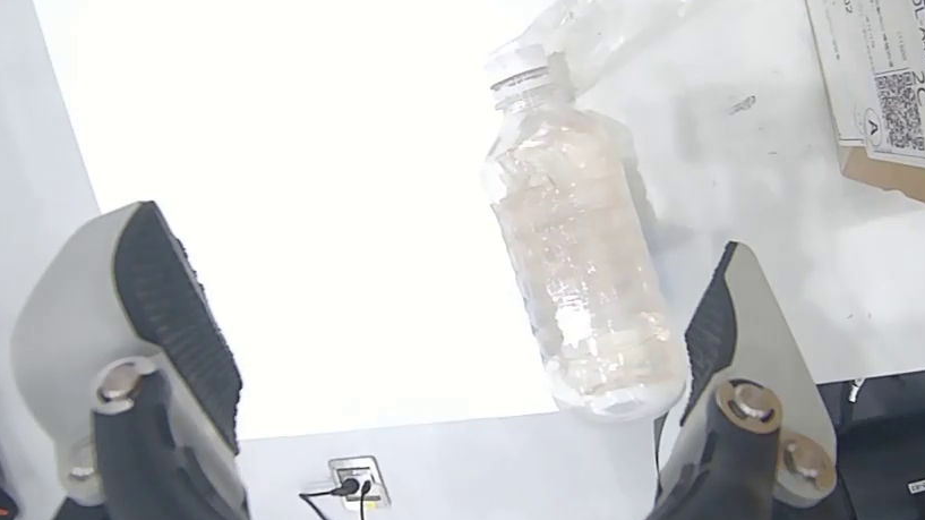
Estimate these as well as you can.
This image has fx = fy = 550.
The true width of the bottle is 6.4 cm.
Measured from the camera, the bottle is 26.0 cm away.
